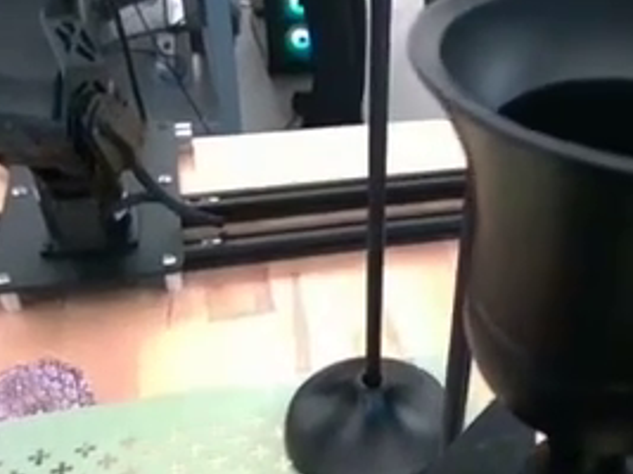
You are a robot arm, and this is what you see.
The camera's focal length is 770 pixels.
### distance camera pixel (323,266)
roughly 24.0 inches

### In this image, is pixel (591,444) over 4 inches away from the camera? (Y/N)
N

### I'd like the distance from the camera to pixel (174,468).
roughly 12.0 inches

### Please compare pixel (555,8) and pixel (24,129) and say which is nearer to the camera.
pixel (555,8)

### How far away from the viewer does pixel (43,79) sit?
roughly 19.5 inches

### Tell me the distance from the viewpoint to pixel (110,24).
roughly 21.5 inches

